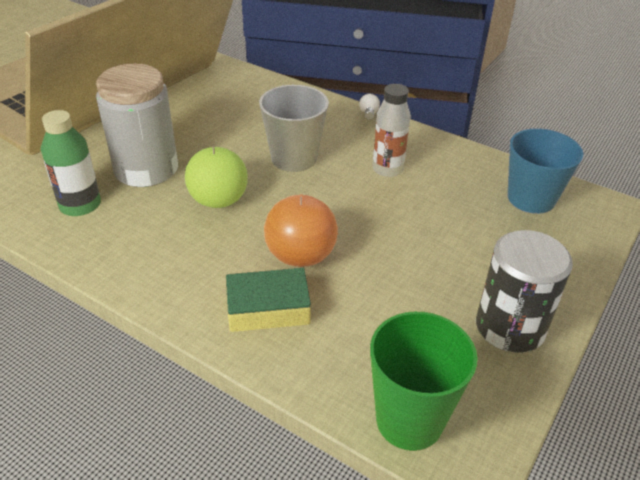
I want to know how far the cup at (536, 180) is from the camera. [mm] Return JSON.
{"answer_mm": 821}
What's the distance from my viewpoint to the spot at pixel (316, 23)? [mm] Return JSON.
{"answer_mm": 1736}
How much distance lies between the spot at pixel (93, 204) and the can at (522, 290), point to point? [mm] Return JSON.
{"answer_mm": 527}
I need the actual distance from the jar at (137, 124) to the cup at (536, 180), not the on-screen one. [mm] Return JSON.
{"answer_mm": 489}
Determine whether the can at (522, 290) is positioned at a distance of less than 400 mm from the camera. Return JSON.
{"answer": false}
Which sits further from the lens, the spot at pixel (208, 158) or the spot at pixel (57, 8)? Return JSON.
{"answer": "spot at pixel (57, 8)"}
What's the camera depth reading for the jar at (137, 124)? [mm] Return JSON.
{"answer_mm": 818}
